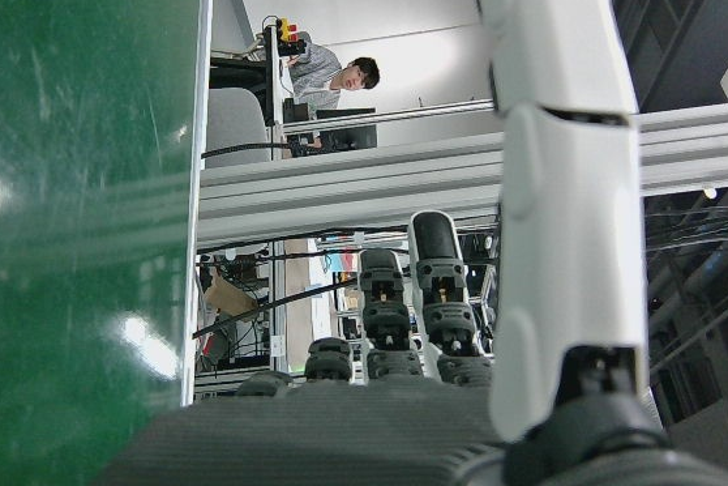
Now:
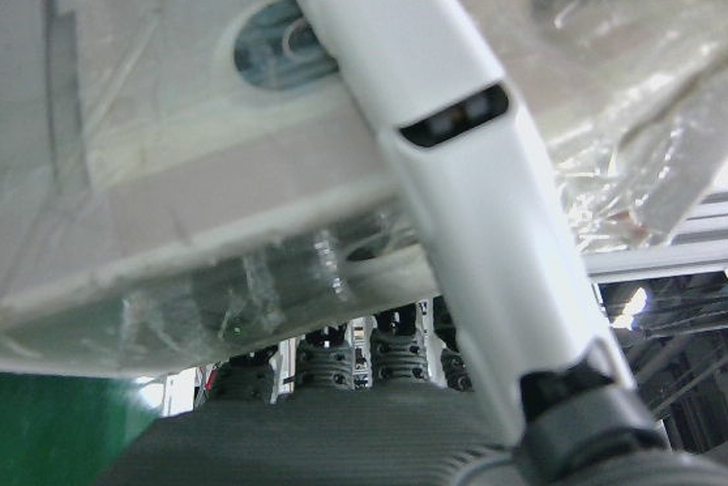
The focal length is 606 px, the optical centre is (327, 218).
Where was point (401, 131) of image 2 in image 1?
moved
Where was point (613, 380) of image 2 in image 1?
on the gripper
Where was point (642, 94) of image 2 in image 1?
out of view
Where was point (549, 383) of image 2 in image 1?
on the gripper
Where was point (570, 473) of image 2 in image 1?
on the gripper
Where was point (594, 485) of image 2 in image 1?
on the gripper
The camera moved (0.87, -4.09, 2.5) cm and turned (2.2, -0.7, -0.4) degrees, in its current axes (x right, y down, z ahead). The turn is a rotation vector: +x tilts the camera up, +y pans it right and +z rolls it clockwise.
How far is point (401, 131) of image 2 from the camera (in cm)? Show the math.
Same point in image 1: it moved, so can't triangulate
Estimated depth ≈ 7.7 cm
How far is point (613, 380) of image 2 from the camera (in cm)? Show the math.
Same point in image 1: it moves with the camera, so can't triangulate
Estimated depth ≈ 6.5 cm
